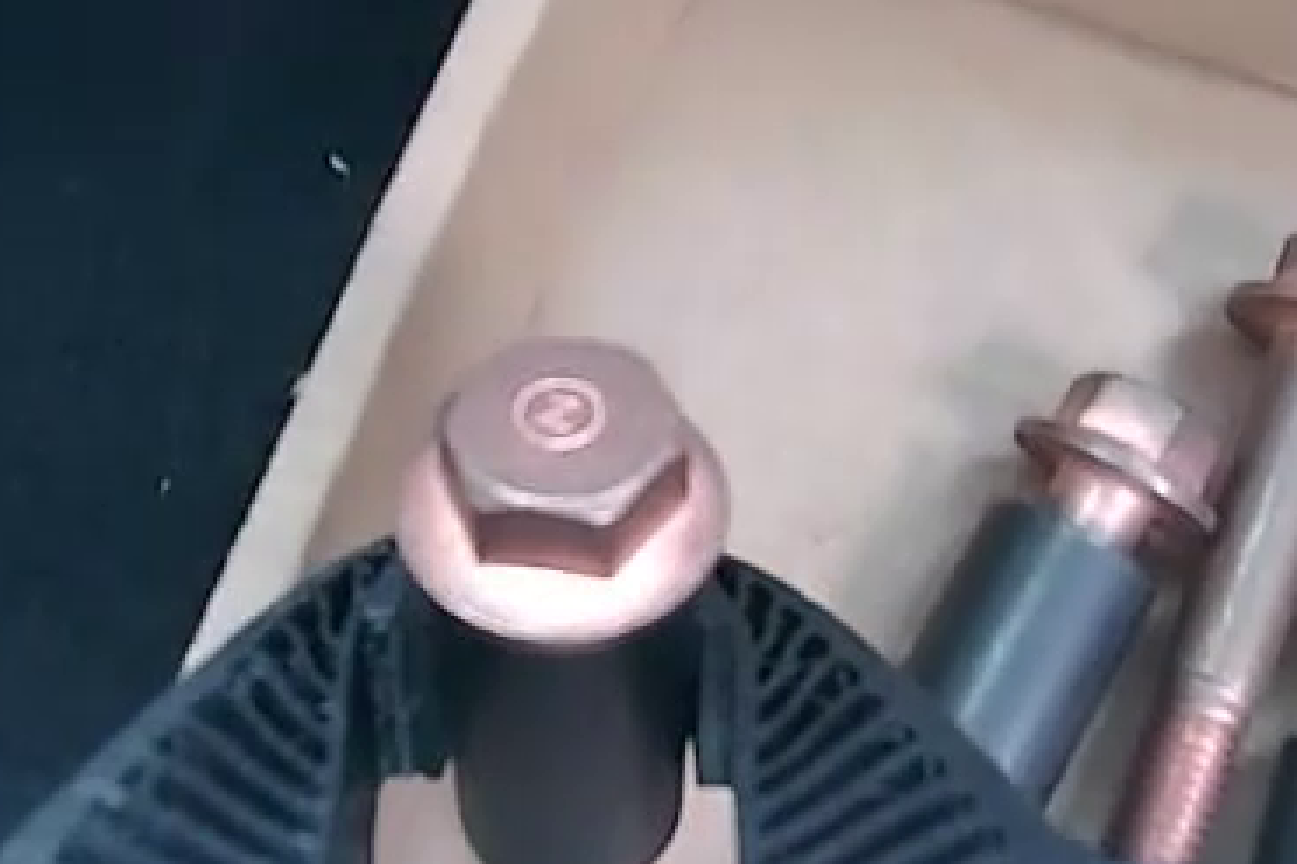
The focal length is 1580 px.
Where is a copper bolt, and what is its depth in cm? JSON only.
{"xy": [1127, 459], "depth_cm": 14.7}
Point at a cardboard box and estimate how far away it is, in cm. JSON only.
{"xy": [903, 57], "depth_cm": 17.3}
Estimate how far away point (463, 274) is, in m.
0.145
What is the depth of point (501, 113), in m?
0.139
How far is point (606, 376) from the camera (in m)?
0.114
